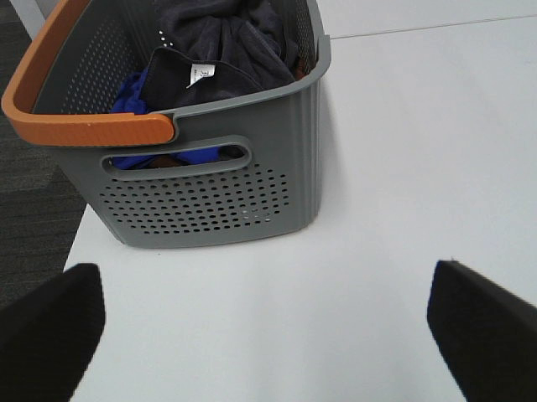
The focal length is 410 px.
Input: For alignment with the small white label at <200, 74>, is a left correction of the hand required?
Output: yes
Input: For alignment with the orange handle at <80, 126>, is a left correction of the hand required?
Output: yes
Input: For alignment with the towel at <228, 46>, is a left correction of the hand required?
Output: yes
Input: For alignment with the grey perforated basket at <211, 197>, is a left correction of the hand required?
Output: yes
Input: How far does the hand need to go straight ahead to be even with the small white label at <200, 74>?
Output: 36 centimetres
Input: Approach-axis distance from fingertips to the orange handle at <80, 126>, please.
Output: 19 centimetres
